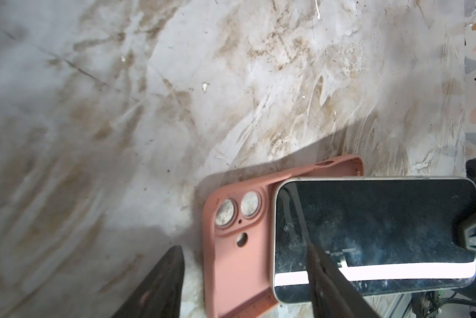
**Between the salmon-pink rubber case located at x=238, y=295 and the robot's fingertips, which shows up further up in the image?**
The robot's fingertips are further up in the image.

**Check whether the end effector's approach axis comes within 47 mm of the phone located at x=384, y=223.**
Nope.

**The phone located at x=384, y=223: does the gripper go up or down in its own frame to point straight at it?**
To aim directly at the phone located at x=384, y=223, the end effector must shift, in its own frame, down.

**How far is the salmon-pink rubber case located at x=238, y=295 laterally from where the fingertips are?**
Taken left-right from the claw, the salmon-pink rubber case located at x=238, y=295 is located 3 mm to the left.

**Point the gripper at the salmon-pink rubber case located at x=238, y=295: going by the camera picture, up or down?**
To be aimed dead at the salmon-pink rubber case located at x=238, y=295, I should move in my camera view down.

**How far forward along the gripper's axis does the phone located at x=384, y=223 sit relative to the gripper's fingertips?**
Projected onto the approach axis, the distance from the fingertips to the phone located at x=384, y=223 comes to 38 mm.

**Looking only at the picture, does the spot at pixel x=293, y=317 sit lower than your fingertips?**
Yep.

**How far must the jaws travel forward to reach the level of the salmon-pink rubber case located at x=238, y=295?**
In the pointing direction, the distance still to close between the jaws and the salmon-pink rubber case located at x=238, y=295 is 10 mm.

